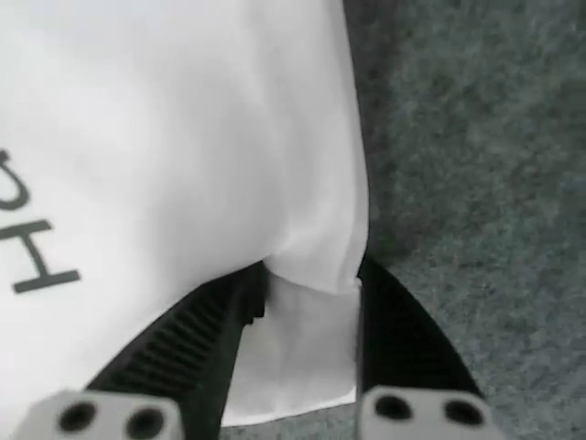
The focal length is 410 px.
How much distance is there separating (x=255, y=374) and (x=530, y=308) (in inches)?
3.34

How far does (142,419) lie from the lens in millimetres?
74

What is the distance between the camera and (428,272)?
4.64 inches

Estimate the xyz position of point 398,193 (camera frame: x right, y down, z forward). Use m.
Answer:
(0.028, -0.005, 0.106)

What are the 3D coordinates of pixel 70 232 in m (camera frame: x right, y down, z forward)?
(-0.058, 0.005, 0.111)

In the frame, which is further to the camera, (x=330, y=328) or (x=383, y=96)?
(x=330, y=328)

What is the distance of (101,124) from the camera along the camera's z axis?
9.7cm

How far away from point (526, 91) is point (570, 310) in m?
0.071

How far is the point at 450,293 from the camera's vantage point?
12.2cm

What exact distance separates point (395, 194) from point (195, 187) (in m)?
0.051

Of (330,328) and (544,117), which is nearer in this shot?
(544,117)

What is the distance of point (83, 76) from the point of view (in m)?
0.092

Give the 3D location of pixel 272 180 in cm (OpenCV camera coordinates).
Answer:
(-0.4, -0.9, 10.3)

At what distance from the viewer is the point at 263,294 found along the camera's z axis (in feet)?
0.397

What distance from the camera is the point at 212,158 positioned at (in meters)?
0.101

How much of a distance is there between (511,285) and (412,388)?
58 millimetres

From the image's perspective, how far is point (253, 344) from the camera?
0.126m

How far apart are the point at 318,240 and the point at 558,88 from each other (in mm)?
65

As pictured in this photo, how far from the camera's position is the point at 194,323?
0.100 m

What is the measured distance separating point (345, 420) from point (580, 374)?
80 millimetres
